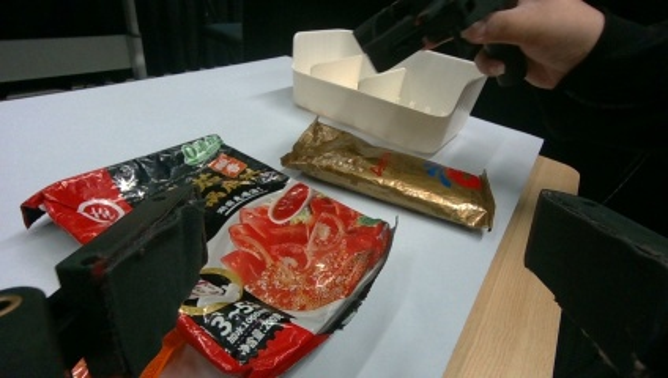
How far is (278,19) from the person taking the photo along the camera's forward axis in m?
1.25

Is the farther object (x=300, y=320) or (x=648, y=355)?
(x=300, y=320)

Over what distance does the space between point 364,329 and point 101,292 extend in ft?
0.55

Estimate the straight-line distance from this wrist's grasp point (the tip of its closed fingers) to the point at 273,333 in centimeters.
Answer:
7.7

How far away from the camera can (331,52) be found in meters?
0.50

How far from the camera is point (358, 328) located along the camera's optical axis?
7.81 inches

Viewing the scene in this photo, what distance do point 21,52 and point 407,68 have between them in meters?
1.59

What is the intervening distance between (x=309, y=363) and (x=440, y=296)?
100mm

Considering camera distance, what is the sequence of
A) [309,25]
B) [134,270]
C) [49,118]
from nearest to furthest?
[134,270] → [49,118] → [309,25]

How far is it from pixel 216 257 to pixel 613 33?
317mm

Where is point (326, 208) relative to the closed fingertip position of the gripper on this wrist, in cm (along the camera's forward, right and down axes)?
(12.5, -1.4, 0.7)

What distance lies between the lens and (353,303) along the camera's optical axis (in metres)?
0.17

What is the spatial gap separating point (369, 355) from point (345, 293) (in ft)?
0.13

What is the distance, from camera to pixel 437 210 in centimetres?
29.0

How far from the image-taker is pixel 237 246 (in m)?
0.20

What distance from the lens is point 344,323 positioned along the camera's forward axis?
164 millimetres

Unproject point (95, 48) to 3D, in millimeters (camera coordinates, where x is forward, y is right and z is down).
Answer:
(1498, -1050, -623)

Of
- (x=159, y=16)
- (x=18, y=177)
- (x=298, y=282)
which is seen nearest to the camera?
(x=298, y=282)

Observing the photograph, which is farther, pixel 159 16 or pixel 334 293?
pixel 159 16

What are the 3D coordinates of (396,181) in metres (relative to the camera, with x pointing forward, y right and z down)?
(0.297, 0.055, -0.006)

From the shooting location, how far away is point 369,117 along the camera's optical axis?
0.41 metres

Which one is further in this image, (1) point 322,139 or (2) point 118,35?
(2) point 118,35

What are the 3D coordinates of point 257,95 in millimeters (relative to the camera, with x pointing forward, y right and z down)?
(495, -109, -135)

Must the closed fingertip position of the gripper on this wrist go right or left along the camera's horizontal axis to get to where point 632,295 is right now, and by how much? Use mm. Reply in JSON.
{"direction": "right", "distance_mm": 46}

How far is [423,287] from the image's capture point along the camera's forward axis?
233mm

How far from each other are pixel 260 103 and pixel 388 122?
18.3 cm

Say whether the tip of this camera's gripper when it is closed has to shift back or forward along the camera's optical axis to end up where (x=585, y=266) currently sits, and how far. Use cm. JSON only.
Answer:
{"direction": "back", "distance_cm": 3.8}
